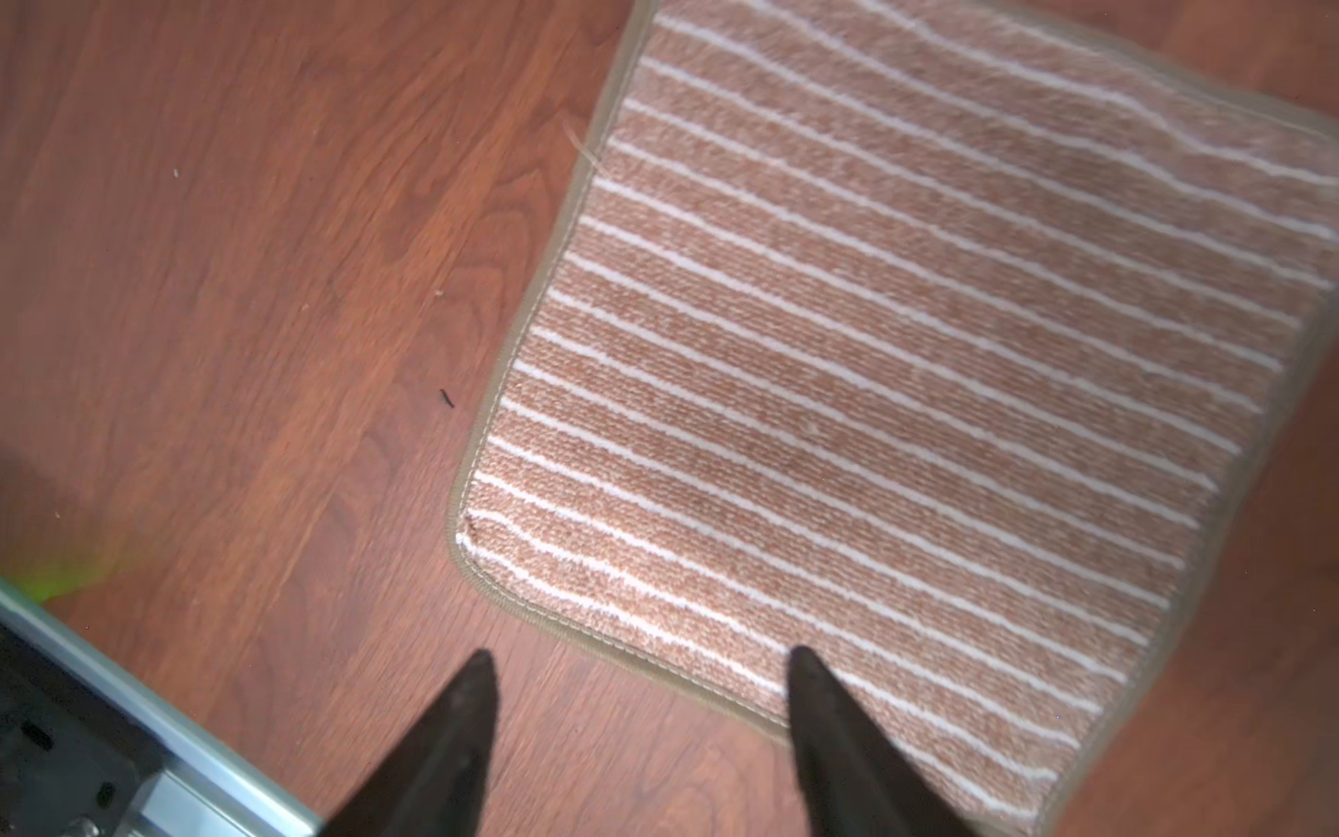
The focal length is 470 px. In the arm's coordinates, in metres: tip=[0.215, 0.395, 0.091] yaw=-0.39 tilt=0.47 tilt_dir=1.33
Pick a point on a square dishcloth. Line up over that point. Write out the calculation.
Square dishcloth: at (869, 361)
Spot straight below the gripper: (673, 565)
Error right in the picture ≈ 0.067 m
Error up in the picture ≈ 0.069 m
Picture right, in the arm's axes = (cos(yaw), sin(yaw)) = (cos(-0.39), sin(-0.39)) = (0.925, -0.380)
Picture up, in the arm's axes = (-sin(yaw), cos(yaw)) = (0.380, 0.925)
Move = error right × picture right + error up × picture up = 0.067 × (0.925, -0.380) + 0.069 × (0.380, 0.925) = (0.088, 0.038) m
Goal = tip + move = (0.215, 0.395) + (0.088, 0.038) = (0.303, 0.433) m
Length of the move = √(0.088² + 0.038²) = 0.096 m
Lined up already (within 0.02 m)? 0.096 ≥ 0.02, so no
